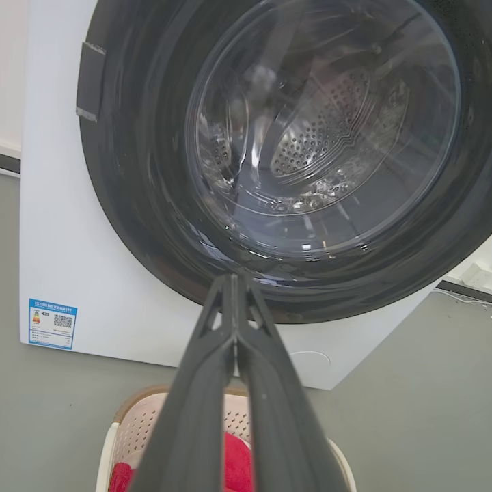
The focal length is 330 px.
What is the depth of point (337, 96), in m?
0.364
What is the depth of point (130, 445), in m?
0.390
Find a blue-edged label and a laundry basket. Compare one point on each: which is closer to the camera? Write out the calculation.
Blue-edged label: pixel (50, 322), depth: about 49.6 cm
Laundry basket: pixel (128, 432), depth: about 38.6 cm
Depths: 38.6 < 49.6
Closer to the camera: laundry basket
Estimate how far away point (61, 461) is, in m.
0.440
